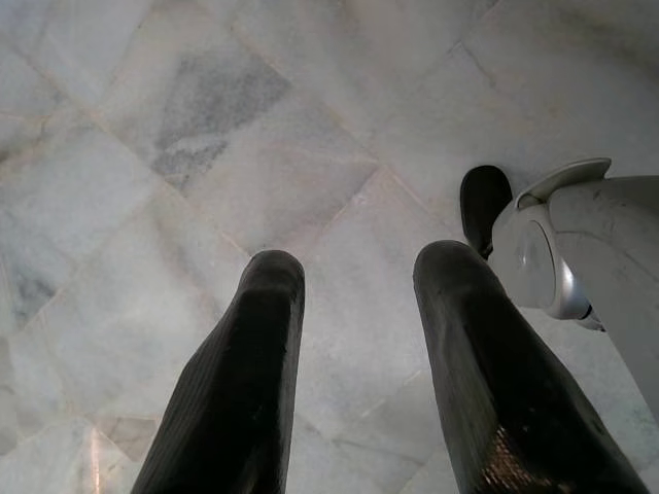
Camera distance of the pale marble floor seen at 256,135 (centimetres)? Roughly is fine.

64 centimetres

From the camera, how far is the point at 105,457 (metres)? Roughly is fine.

0.78 metres

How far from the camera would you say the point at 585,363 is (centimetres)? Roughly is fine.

61 centimetres

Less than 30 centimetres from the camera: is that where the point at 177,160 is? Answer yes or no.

no

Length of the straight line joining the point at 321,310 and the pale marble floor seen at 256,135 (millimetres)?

290 millimetres

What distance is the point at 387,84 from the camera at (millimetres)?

602 millimetres

